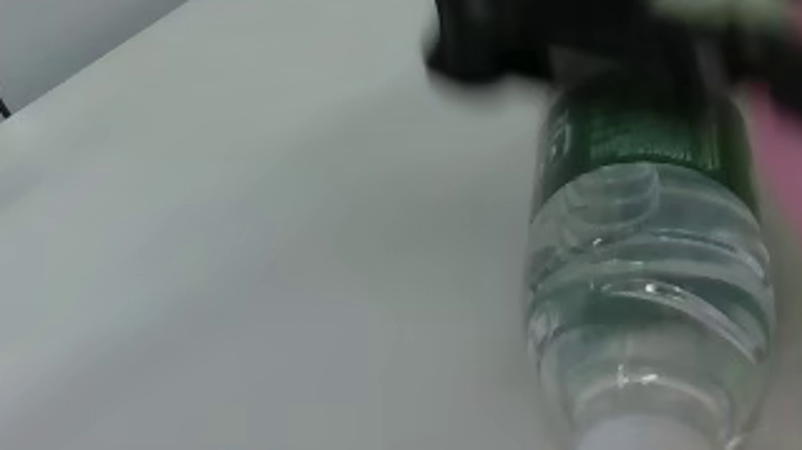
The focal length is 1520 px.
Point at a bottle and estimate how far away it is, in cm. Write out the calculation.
Pixel: (649, 262)
Opposite edges: (529, 325), (773, 325)
Size in the image = 773 − 529 = 244 px
Actual size ≈ 5.5 cm
Depth = focal length × actual size / size in the image = 1520 × 5.5 / 244 = 34.3 cm
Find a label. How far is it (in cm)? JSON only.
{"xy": [604, 121], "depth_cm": 40.4}
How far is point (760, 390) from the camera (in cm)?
35.1
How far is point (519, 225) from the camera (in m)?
0.500
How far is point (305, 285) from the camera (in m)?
0.532
